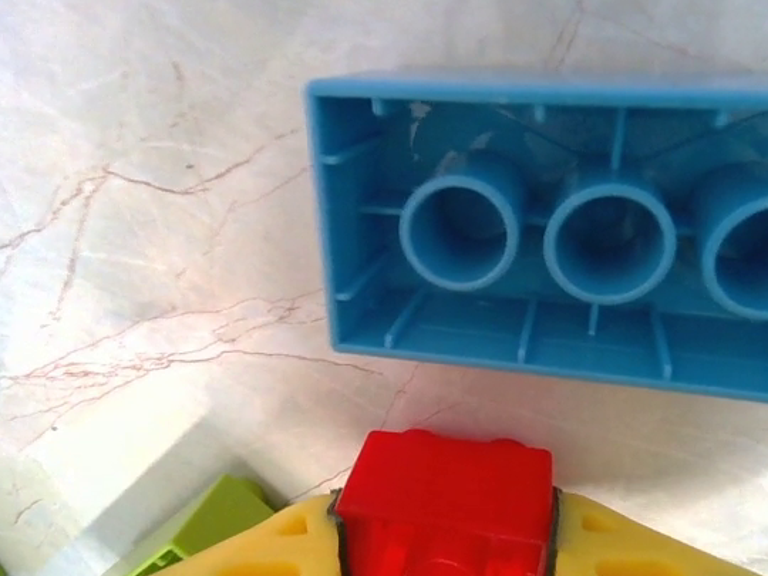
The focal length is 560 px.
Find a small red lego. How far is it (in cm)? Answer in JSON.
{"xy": [444, 497], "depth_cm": 8.6}
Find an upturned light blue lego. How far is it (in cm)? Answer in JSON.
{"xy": [600, 249], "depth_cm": 7.4}
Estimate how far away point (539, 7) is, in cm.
6.9
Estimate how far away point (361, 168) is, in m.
0.068
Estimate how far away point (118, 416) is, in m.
0.122
